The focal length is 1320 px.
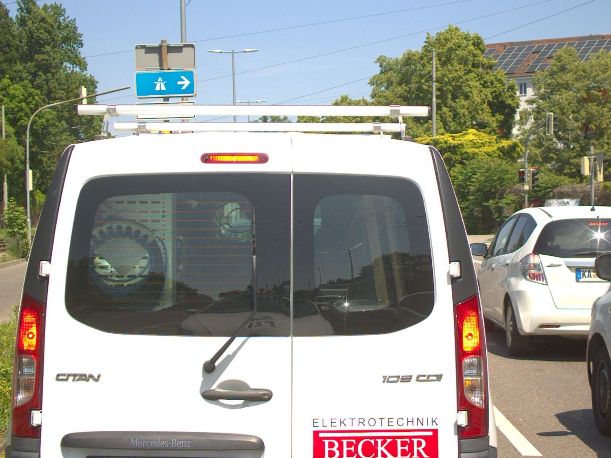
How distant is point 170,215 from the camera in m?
4.83

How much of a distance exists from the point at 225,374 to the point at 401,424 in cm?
61

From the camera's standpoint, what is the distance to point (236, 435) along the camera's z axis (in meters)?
4.38

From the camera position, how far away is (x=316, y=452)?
442 centimetres

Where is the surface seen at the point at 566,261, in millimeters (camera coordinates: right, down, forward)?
(2532, 314, 12805)

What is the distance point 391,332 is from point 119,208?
101cm

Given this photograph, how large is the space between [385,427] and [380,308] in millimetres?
560

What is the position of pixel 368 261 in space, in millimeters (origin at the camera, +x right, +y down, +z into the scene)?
(248, 125, 5177)

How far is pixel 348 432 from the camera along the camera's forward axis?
441 centimetres

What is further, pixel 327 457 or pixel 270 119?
pixel 270 119

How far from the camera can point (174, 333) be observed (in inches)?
173

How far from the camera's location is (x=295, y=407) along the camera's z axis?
4.41 metres

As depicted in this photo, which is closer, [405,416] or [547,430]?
[405,416]

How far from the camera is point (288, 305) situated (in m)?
4.44

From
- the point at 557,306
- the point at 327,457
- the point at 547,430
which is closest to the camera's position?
the point at 327,457

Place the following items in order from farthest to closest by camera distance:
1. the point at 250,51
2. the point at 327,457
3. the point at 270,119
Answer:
the point at 250,51, the point at 270,119, the point at 327,457

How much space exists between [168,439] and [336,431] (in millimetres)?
561

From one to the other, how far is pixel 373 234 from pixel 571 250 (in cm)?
970

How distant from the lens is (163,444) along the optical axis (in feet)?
14.5

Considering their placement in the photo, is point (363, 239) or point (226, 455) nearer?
point (226, 455)

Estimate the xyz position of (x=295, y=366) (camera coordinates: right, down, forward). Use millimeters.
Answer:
(-32, 457, 4408)

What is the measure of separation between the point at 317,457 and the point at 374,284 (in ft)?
2.70

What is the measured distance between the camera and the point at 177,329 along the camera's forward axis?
14.6 feet
